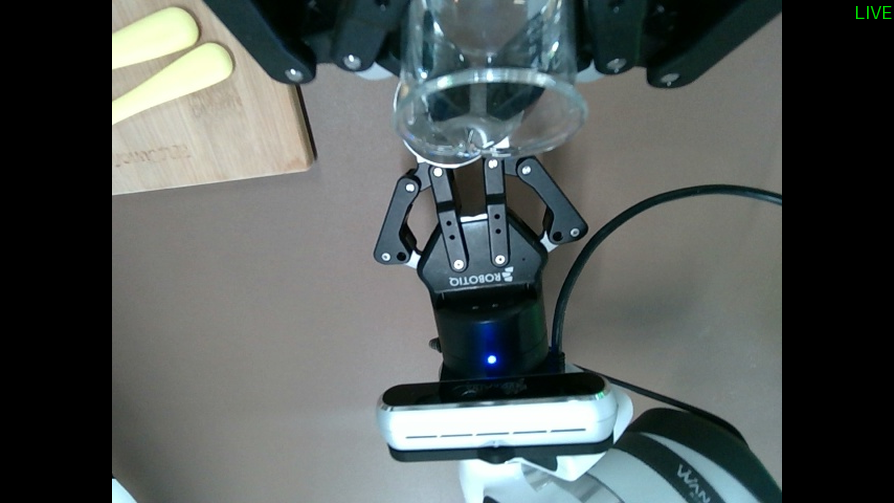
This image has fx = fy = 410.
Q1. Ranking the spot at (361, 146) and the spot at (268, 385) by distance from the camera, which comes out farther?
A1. The spot at (268, 385) is farther.

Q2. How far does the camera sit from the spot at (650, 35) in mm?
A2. The depth is 97 mm.

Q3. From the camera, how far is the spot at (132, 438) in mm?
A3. The depth is 464 mm.

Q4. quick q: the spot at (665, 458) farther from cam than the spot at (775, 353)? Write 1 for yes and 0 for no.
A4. 0

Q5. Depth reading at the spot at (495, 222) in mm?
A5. The depth is 201 mm.

